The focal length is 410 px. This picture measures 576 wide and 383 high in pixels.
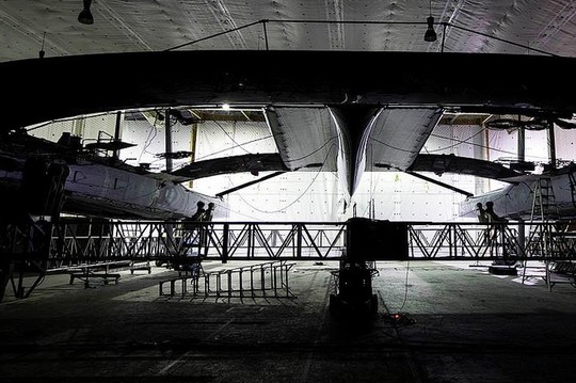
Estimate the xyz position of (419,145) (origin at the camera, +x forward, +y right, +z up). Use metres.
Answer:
(12.96, 4.34, 1.51)

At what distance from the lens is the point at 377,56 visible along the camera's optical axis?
236 inches

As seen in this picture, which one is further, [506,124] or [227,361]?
[506,124]

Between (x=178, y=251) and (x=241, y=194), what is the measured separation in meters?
15.1

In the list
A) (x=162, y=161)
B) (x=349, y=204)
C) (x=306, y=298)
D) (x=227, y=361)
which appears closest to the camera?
(x=227, y=361)

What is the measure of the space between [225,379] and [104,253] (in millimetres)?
16100

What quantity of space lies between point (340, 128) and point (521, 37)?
16.7 feet

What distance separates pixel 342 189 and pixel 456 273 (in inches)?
289

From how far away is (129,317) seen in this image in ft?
29.0

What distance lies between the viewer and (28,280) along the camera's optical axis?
687 inches

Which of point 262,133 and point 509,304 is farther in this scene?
point 262,133

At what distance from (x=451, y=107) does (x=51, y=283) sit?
1504cm

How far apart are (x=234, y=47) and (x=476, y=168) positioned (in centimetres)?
986

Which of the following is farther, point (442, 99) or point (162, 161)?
point (162, 161)

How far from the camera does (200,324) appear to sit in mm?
7880

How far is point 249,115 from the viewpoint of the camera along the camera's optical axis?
81.6 ft

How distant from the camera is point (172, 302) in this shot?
10.7 meters

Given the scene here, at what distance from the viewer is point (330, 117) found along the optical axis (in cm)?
1229

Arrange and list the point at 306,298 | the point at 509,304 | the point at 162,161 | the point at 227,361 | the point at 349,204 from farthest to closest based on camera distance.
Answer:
the point at 162,161
the point at 349,204
the point at 306,298
the point at 509,304
the point at 227,361

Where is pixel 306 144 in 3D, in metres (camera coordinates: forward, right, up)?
(14.20, 0.72, 1.67)

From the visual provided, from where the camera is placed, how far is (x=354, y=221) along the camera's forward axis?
809 centimetres

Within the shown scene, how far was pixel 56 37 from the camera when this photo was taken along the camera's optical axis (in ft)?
36.8

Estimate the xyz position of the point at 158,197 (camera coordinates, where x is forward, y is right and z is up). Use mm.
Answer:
(14356, -4042, -92)
